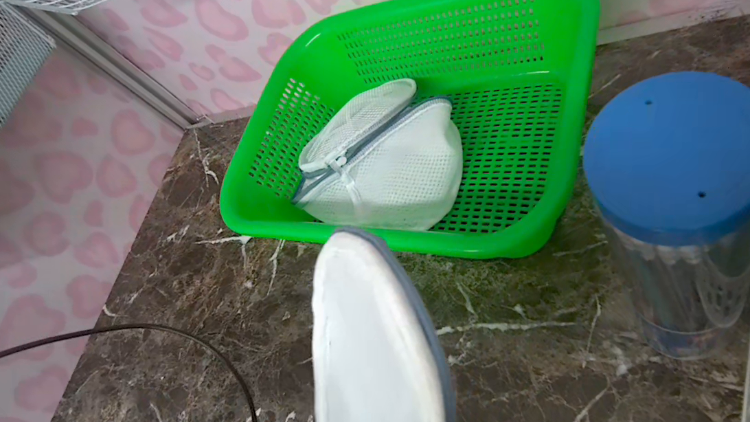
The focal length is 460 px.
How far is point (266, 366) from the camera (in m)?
0.493
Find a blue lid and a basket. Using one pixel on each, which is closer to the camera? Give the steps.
Blue lid: at (683, 142), depth ~ 17.8 cm
Basket: at (491, 42), depth ~ 48.7 cm
Comparison: 17.8 < 48.7
Closer: blue lid
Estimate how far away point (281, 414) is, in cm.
45.8
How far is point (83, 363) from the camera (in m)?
0.644
